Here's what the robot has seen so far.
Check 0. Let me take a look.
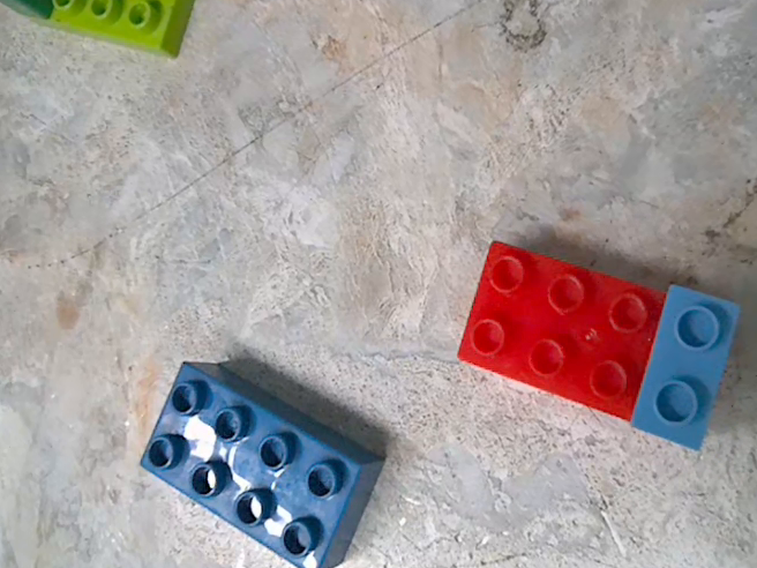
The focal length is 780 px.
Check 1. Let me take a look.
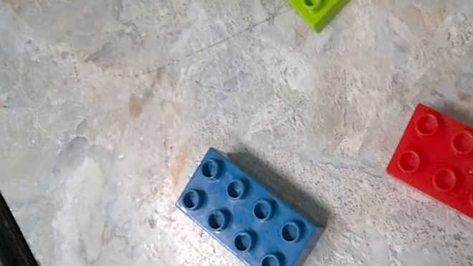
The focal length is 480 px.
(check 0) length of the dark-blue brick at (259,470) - 64 mm.
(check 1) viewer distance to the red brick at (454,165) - 195 mm.
